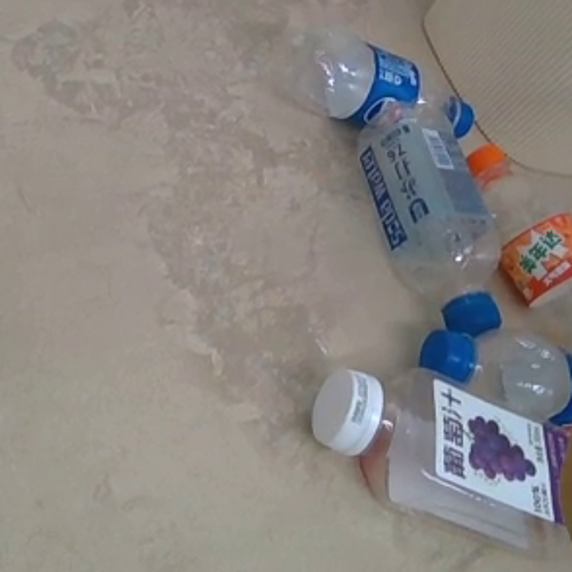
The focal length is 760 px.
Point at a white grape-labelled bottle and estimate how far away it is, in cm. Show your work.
Position in the image: (450, 456)
Opposite edges: (420, 512), (461, 390)
Size in pixels = sqrt((461 - 420)^2 + (512 - 390)^2) = 129 px
Actual size: about 6.4 cm
Distance = focal length * actual size / size in pixels = 760 * 6.4 / 129 = 37.7 cm
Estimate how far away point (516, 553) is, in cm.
40.7
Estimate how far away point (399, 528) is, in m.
0.382
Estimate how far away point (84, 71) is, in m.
0.473
